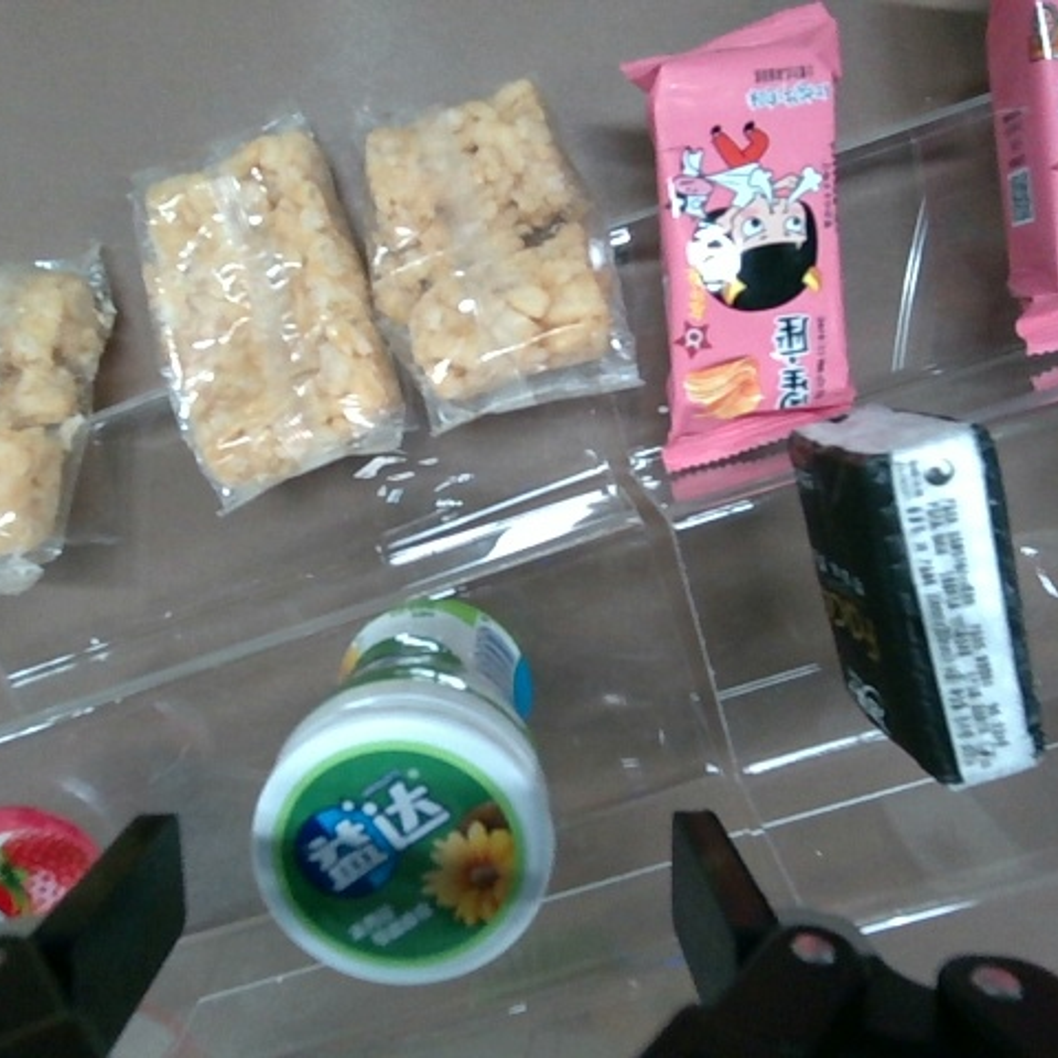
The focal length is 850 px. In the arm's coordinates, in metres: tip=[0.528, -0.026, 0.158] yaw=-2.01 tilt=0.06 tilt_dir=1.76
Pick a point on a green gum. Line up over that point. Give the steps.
Green gum: at (406, 827)
Where the gripper would land: (434, 822)
Error right in the image ≈ -0.004 m
Error up in the image ≈ 0.000 m
Image right, in the arm's axes = (cos(yaw), sin(yaw)) = (cos(-2.01), sin(-2.01)) = (-0.425, -0.905)
Image up, in the arm's axes = (-sin(yaw), cos(yaw)) = (0.905, -0.425)
Move = error right * image right + error up * image up = -0.004 * (-0.425, -0.905) + 0.000 * (0.905, -0.425) = (0.002, 0.004) m
Target = tip + move = (0.528, -0.026) + (0.002, 0.004) = (0.530, -0.022) m
Length of the move = sqrt(0.002^2 + 0.004^2) = 0.004 m
Already lined up (within 0.02 m)? 0.004 < 0.02, so yes
